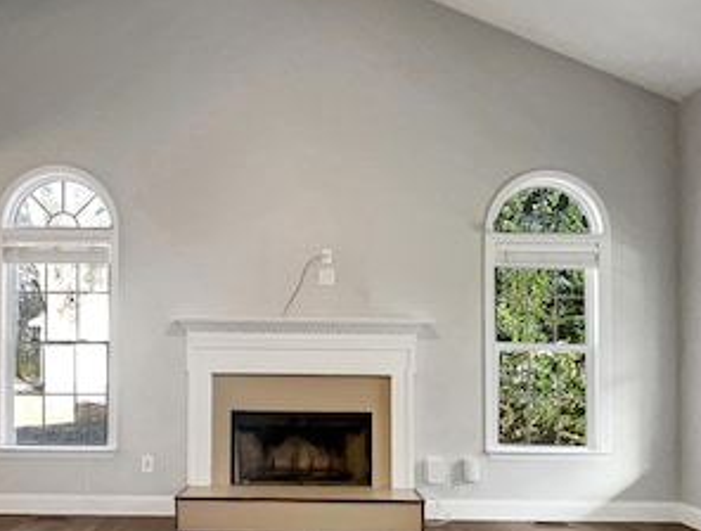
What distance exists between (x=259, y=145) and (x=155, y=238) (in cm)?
102

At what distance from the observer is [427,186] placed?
5.52 metres

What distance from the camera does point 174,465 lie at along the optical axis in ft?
16.9

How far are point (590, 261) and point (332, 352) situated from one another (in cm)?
203

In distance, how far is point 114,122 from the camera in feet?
18.2

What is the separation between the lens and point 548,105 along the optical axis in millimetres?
5657

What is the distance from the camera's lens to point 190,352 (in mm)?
5223

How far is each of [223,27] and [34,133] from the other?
162cm

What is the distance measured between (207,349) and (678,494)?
3609 millimetres

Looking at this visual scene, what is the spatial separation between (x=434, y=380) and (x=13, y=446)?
125 inches

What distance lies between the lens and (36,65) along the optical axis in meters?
5.58

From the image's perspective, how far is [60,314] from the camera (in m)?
5.45

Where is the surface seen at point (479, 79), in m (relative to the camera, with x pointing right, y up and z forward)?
(0.94, 1.33, 5.66)

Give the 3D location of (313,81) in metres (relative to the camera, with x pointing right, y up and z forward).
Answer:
(-0.28, 1.32, 5.60)

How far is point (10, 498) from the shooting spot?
16.8 feet

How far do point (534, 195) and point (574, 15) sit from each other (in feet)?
4.01

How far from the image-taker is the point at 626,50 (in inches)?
210

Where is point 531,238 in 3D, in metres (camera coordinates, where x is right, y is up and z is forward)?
(1.33, 0.17, 5.51)
